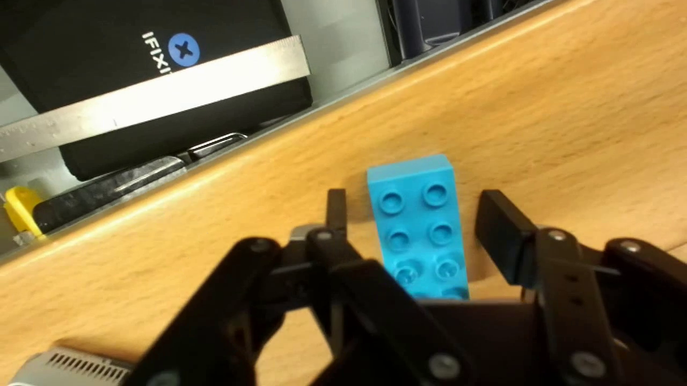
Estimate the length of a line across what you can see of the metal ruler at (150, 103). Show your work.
Physical span ≈ 2.7 cm
Edges: (144, 81), (155, 118)
Span in the image = sqrt((155 - 144)^2 + (118 - 81)^2) = 39 px
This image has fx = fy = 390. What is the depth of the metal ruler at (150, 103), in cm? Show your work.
Distance from the camera = focal length * physical span / span in the image = 390 * 2.7 / 39 = 27.0 cm
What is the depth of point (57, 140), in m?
0.305
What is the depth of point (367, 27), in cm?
30.0
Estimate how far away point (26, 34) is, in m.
0.274
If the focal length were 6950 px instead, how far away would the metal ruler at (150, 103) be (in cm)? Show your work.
Distance from the camera = focal length * physical span / span in the image = 6950 * 2.7 / 39 = 481.2 cm
